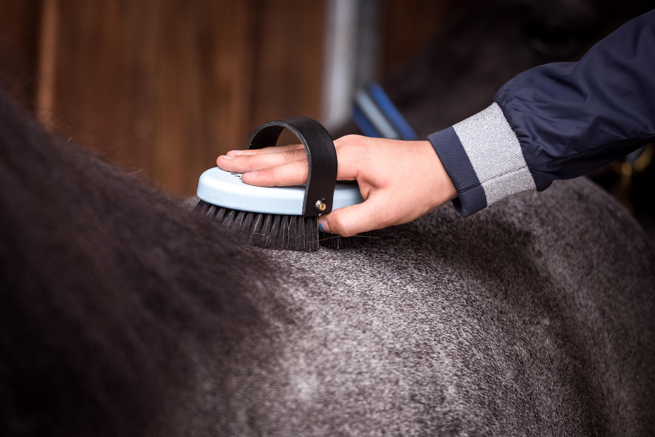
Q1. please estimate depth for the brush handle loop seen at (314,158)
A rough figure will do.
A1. 56 centimeters

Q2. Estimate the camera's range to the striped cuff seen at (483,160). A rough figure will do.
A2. 61 centimeters

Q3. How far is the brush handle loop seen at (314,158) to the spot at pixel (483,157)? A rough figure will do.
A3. 13 centimeters

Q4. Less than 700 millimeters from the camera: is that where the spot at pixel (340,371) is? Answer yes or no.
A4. yes

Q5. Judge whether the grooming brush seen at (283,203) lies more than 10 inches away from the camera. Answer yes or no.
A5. yes

